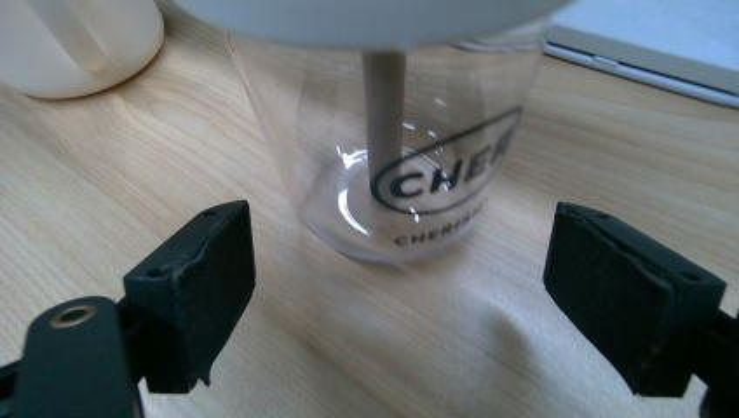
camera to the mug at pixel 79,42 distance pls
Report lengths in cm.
14.8 centimetres
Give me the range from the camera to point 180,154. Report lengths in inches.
6.4 inches
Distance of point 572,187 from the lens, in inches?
5.6 inches
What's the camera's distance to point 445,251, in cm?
12.8 centimetres
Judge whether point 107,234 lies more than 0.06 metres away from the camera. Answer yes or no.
yes
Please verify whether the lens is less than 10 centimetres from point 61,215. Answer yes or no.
no
